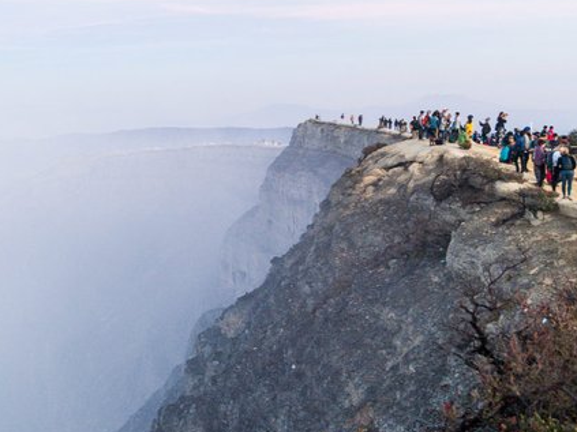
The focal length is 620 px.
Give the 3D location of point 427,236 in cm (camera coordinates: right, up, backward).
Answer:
(546, -81, -2430)

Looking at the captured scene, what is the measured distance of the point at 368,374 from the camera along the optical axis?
68.0 ft

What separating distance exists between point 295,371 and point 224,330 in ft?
63.4

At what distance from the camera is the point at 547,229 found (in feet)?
63.8

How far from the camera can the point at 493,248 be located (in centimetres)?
2033

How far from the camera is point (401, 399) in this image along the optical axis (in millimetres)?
17625

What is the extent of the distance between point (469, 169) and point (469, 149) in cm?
533

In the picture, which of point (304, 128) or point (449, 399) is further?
point (304, 128)

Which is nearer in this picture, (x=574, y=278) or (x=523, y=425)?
(x=523, y=425)

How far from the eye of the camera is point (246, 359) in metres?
30.6

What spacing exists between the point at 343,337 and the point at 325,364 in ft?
4.26

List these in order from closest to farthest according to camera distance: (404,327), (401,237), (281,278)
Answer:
(404,327), (401,237), (281,278)

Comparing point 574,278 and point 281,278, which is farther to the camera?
point 281,278

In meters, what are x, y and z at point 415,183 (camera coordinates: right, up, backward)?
(5.76, 1.48, -28.14)

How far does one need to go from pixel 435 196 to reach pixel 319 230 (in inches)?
370

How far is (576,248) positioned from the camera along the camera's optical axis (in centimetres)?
1769

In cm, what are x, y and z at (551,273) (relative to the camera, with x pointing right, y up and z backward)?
(730, -159, -1722)

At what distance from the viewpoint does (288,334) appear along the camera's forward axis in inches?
1120

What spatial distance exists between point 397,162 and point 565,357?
22.6m

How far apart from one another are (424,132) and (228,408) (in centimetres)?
2073

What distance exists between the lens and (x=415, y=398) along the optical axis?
17.1 meters

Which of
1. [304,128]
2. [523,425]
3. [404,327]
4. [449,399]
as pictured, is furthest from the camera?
[304,128]

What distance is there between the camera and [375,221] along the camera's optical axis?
28.5 metres
